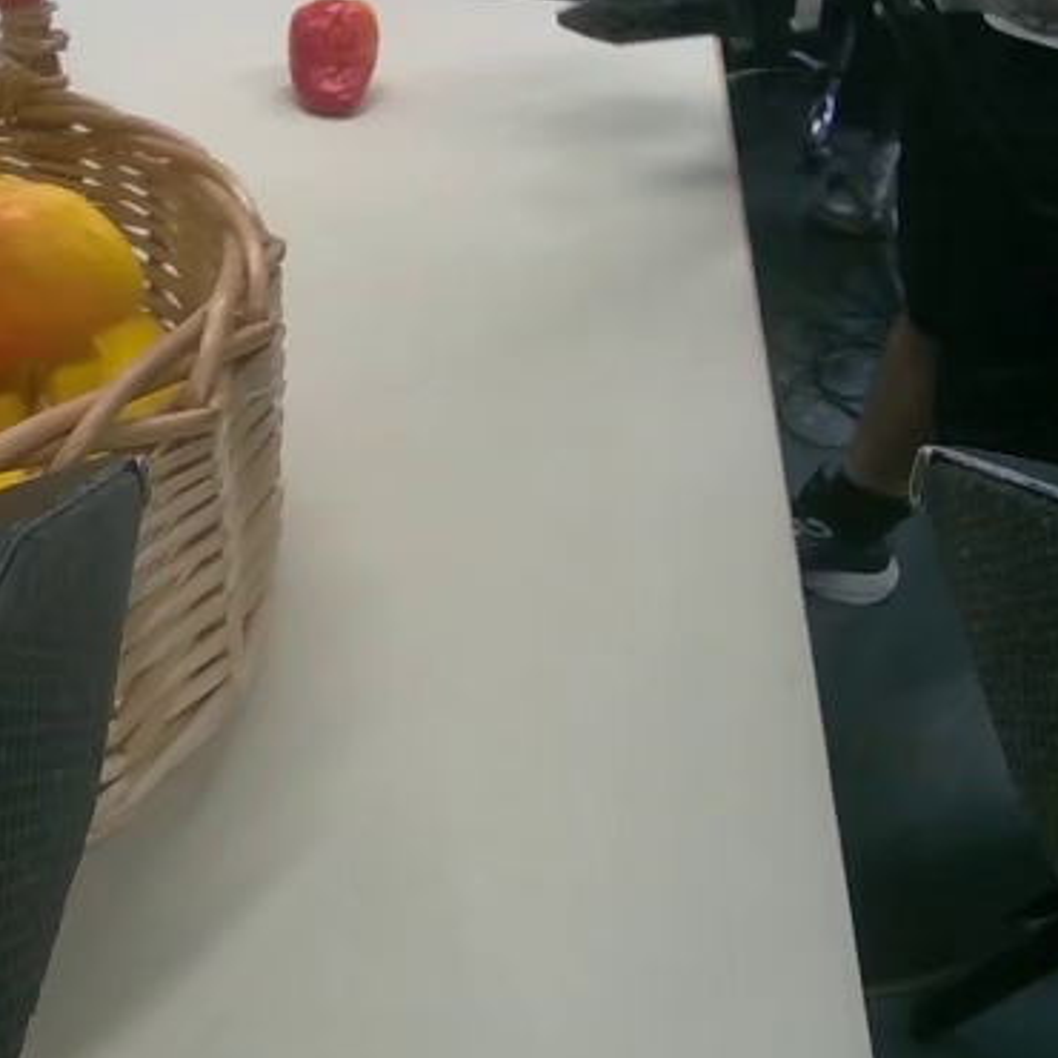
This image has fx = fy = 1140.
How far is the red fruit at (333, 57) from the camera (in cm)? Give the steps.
True size ≈ 4.3 cm
Endpoints: (290, 57), (376, 57)
Size in the image = 376 − 290 = 86 px
Distance = focal length × true size ÷ size in the image = 1140 × 4.3 ÷ 86 = 57.0 cm
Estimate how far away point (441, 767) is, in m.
0.253
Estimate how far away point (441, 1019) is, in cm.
20.8
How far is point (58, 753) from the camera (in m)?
0.078
